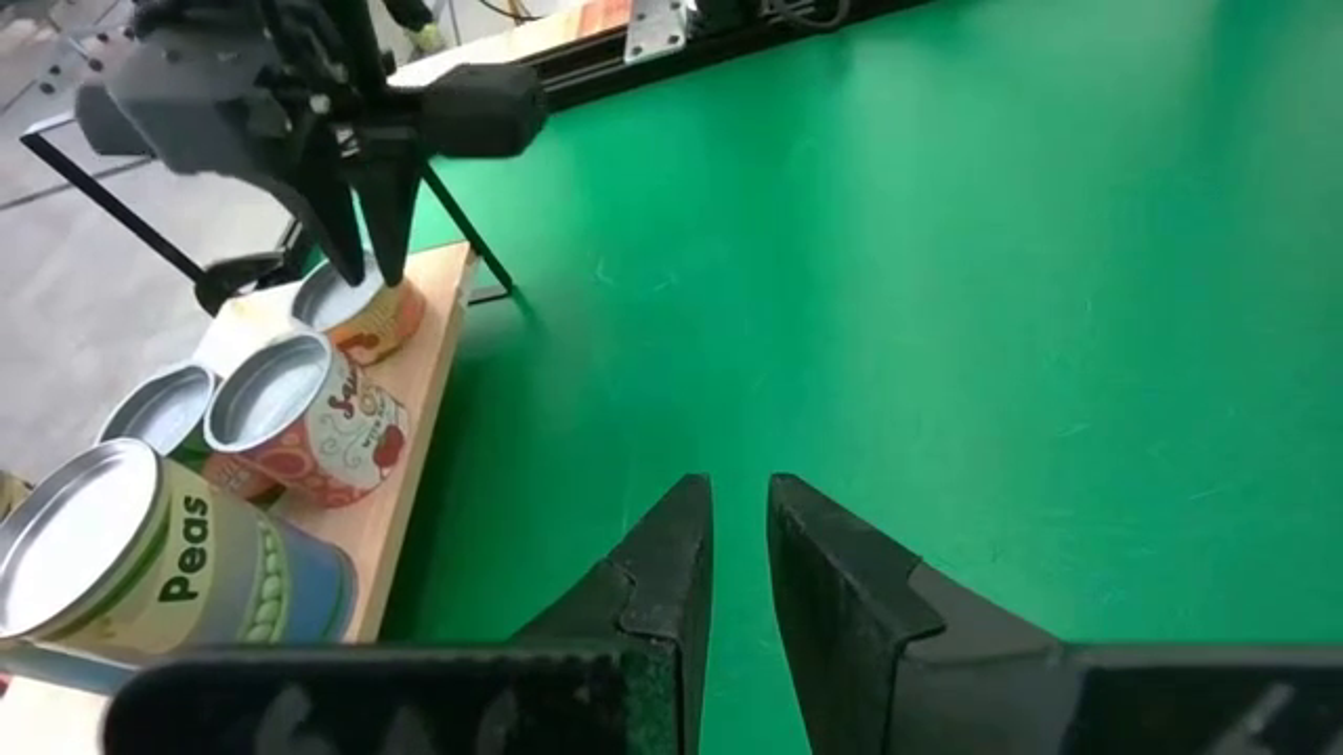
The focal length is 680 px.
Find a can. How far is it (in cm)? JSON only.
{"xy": [305, 418], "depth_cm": 28.0}
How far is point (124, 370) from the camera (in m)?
2.195
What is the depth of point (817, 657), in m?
0.079
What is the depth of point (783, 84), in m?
0.475
